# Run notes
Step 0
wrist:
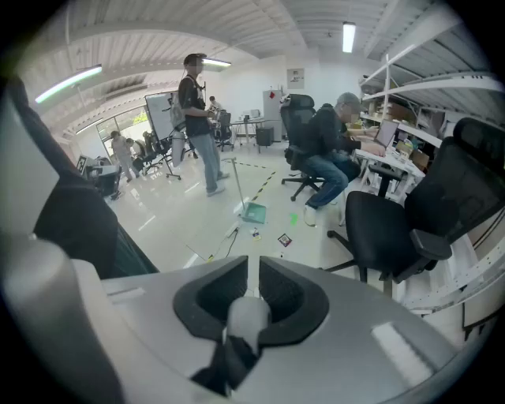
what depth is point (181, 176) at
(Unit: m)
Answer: 2.38 meters, roughly.
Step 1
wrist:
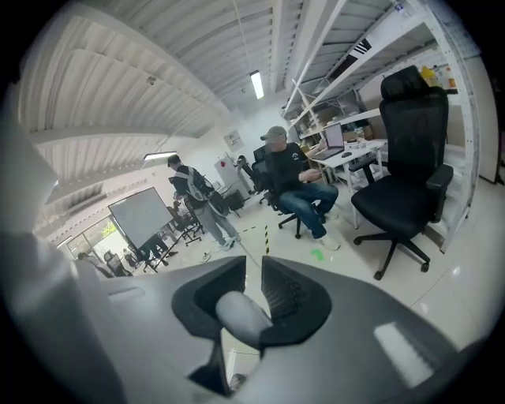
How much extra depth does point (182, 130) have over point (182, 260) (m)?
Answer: 0.88 meters more distance.
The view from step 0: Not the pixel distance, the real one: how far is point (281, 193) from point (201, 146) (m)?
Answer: Roughly 1.19 meters.
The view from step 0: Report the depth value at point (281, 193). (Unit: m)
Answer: I'd estimate 1.61 meters.
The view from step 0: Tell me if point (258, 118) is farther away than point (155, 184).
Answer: Yes
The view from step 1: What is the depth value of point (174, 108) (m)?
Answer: Roughly 2.04 meters.
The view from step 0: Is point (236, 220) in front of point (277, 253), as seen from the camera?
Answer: No
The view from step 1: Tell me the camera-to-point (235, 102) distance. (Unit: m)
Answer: It's 3.14 meters away.
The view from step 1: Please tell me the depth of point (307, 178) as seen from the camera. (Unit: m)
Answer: Estimated at 1.00 meters.
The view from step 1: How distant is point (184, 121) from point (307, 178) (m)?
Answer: Straight line: 3.59 meters.
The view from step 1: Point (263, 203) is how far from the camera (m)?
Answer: About 3.02 meters.
